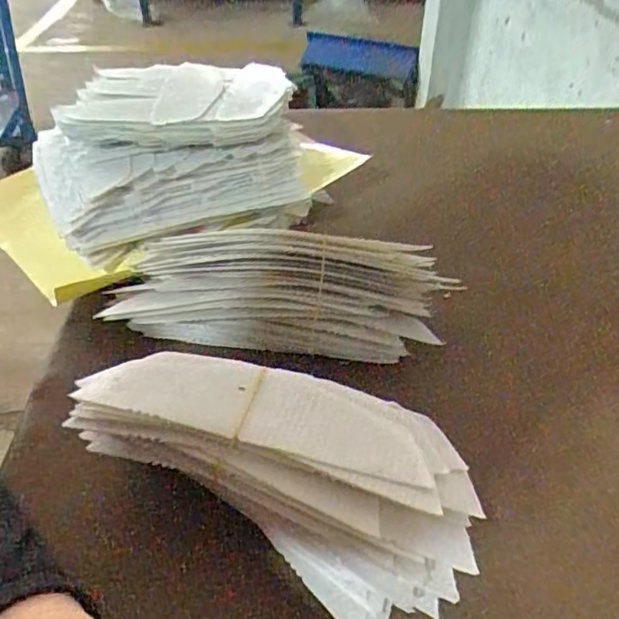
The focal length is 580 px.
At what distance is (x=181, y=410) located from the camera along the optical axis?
300 millimetres

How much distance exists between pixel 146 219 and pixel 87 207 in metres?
0.043

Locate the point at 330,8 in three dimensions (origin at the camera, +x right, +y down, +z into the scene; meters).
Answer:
(0.086, -1.221, 2.362)

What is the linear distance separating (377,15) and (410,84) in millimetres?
910

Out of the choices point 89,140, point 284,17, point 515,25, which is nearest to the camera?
point 89,140

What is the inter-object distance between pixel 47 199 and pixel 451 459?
0.366 m

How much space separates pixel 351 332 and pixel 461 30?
1556 millimetres

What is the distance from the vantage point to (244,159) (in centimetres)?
45.7

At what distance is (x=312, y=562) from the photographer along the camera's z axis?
30.8cm

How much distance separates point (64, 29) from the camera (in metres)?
2.089

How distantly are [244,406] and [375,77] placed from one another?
65.90 inches

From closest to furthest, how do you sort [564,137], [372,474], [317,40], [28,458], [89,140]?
[372,474], [28,458], [89,140], [564,137], [317,40]

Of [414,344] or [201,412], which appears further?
[414,344]

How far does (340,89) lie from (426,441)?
5.332 feet

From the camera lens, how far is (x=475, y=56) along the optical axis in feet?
5.151

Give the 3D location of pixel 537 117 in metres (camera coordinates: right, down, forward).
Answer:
(0.269, -0.226, 0.688)

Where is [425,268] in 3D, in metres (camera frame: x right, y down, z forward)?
(0.083, -0.029, 0.418)

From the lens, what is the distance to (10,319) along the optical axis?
1.458 m

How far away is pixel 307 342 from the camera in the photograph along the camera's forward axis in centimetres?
41.6

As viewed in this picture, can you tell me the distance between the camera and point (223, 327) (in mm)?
423

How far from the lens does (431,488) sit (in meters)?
0.274

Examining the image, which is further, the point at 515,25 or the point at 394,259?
the point at 515,25

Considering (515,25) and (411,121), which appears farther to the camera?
(515,25)
